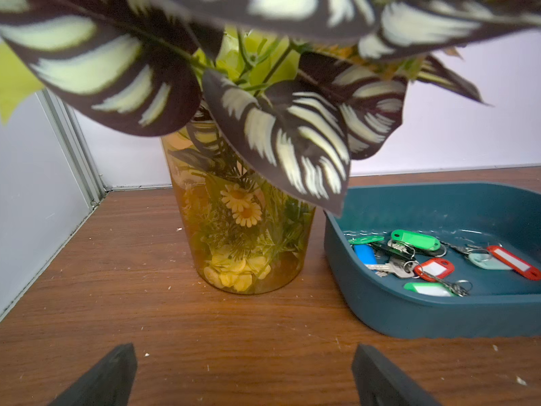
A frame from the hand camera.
Suppose a check flags an error unless the green tag at pixel (422, 241) sits left of the gripper from the camera's view. Would the check pass?
no
If the next step is backing off from the green tag at pixel (422, 241), which way, left or right in the camera image, should the gripper head?
left
In a vertically flipped version of this photo, is the dark teal storage box at pixel (478, 213) on the left or right?
right
